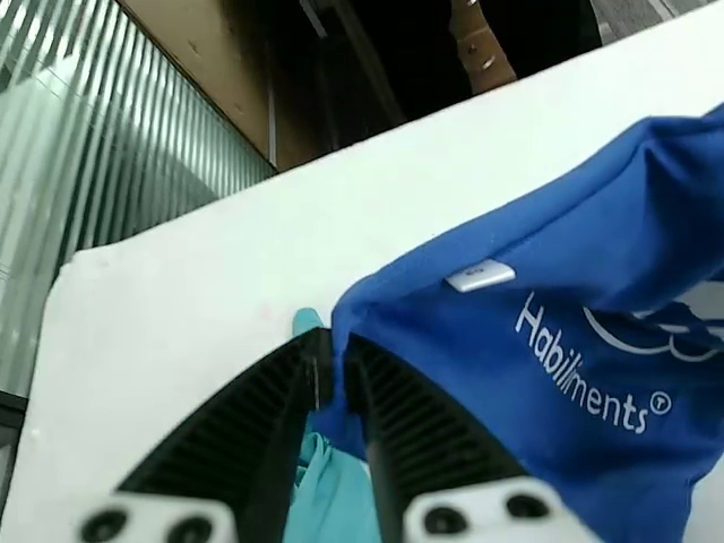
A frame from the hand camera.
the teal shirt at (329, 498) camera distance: 13.0 inches.
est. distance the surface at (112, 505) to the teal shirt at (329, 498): 11.1 inches.
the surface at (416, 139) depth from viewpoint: 19.8 inches.
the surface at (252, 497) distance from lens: 3.2 inches.
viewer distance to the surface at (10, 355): 22.9 inches.
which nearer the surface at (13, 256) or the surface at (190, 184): The surface at (13, 256).
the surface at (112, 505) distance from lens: 2.9 inches.
